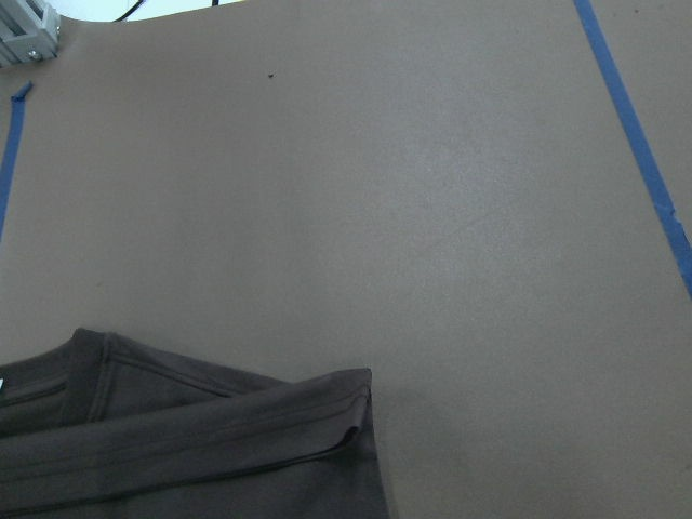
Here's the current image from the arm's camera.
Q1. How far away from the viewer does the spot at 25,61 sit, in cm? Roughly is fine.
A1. 37

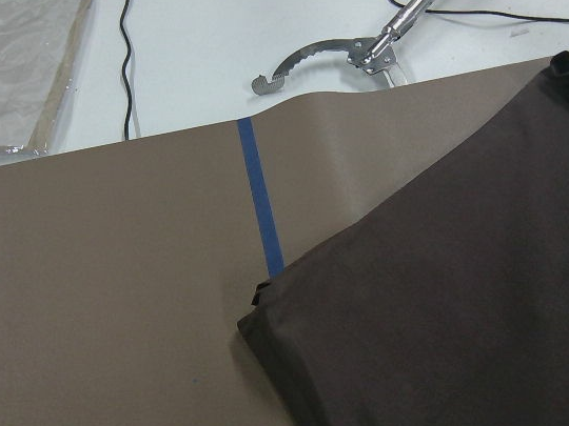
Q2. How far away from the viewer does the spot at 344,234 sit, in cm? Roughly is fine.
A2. 30

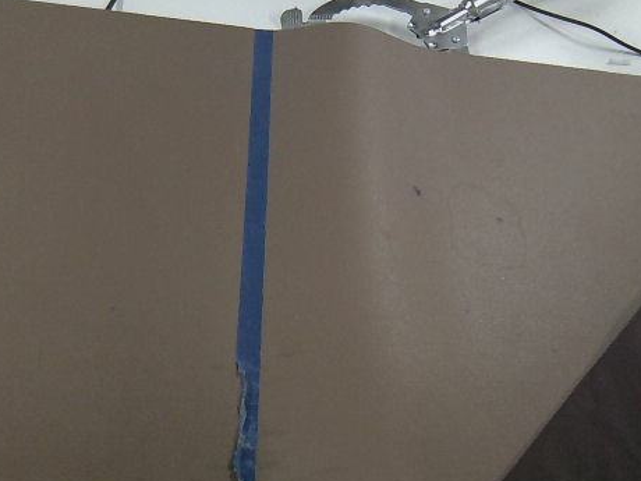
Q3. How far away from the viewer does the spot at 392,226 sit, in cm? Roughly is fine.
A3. 31

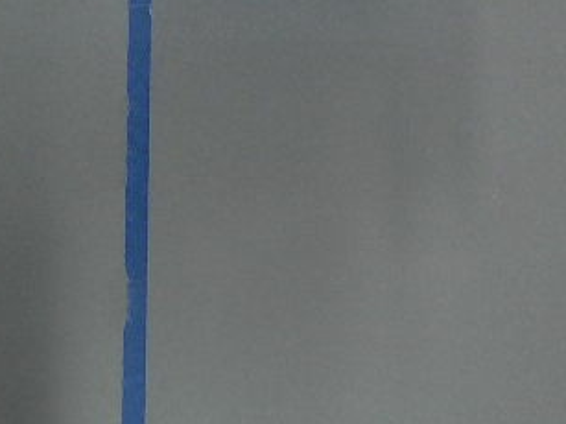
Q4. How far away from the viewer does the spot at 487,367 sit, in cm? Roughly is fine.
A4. 38

